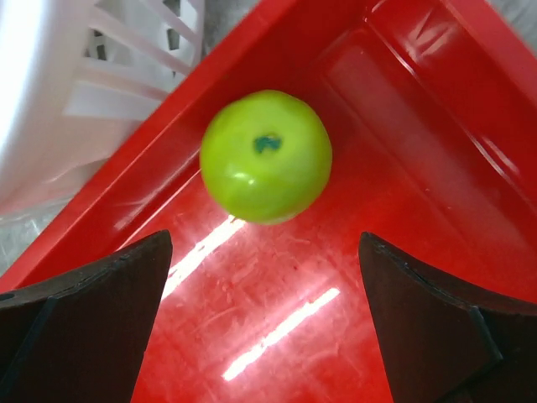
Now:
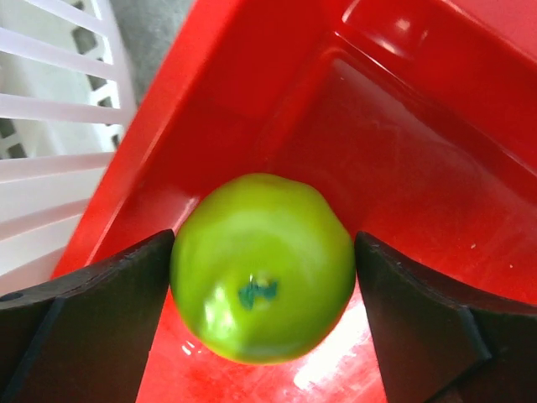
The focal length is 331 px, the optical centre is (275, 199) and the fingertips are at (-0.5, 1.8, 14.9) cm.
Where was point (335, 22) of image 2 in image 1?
[366, 10]
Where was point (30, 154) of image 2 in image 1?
[109, 57]
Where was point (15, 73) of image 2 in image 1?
out of view
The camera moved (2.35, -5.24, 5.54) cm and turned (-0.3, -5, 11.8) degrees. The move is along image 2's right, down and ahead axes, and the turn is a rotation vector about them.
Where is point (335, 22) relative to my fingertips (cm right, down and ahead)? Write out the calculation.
Match in image 1: (366, 10)
Lens distortion: small
Corrected for the turn = (366, 10) rotated by (0.3, 5, -11.8) degrees = (356, -15)
Shift in y = -15 − 22 = -37 px
Pixels from centre = -15 − 199 = -214 px
Depth = (focal length × move down − pixels from centre × move ahead) / shift = (331 × (-5.24) − (-214) × 5.54) / (-37) = (-1734.44 − (-1185.56)) / (-37) = -548.88 / (-37) = 14.8 cm
Right of the camera = (x − centre x) × depth / focal length = (335 − 275) × 14.8 / 331 = 2.7 cm
Down from the camera = (y − centre y) × depth / focal length = (22 − 199) × 14.8 / 331 = -7.9 cm
Offset = (right, down, depth) − fingertips = (2.7, -7.9, 14.8) − (-0.5, 1.8, 14.9) = (3.2, -9.7, -0.1) cm
Between the fingers? no
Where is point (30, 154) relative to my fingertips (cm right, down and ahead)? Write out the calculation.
Match in image 1: (109, 57)
Lens distortion: small
Corrected for the turn = (109, 57) rotated by (0.3, 5, -11.8) degrees = (119, 94)
Shift in x = 119 − 30 = 89 px
Pixels from centre = 119 − 275 = -156 px
Depth = (focal length × move right − pixels from centre × move ahead) / shift = (331 × 2.35 − (-156) × 5.54) / 89 = (777.85 − (-864.24)) / 89 = 1642.09 / 89 = 18.5 cm
Right of the camera ≈ -13.9 cm
Down from the camera ≈ -2.6 cm
Offset = (right, down, depth) − fingertips = (-13.9, -2.6, 18.5) − (-0.5, 1.8, 14.9) = (-13.4, -4.4, 3.6) cm
Between the fingers? no
